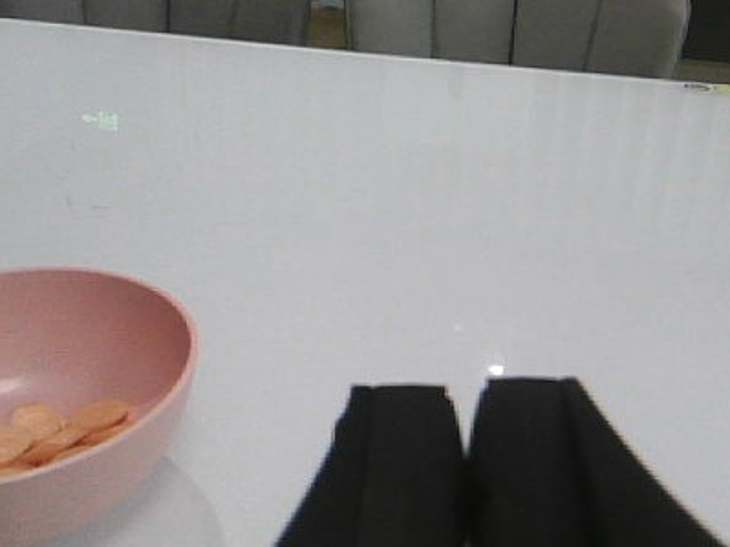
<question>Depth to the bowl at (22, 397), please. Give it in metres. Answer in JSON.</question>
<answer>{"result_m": 0.399}</answer>
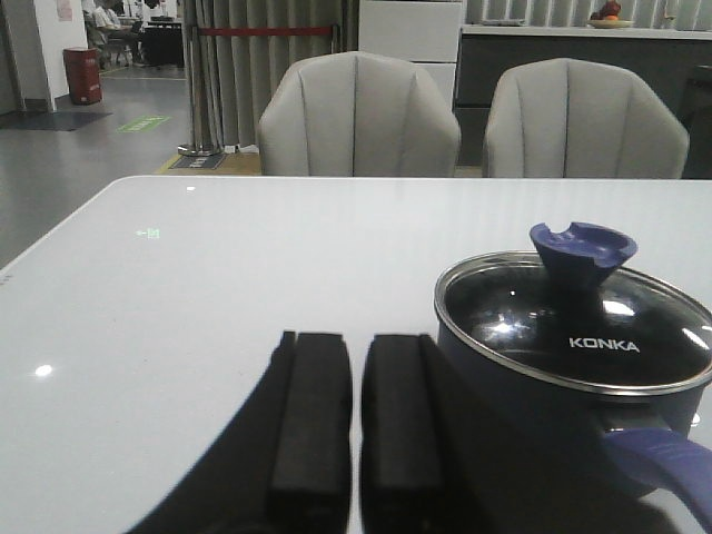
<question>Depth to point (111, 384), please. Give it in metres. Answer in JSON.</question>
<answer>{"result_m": 0.413}</answer>
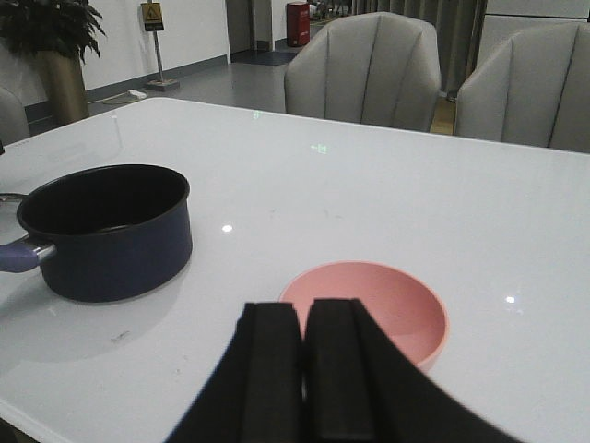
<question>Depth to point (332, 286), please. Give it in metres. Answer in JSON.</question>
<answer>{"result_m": 0.422}</answer>
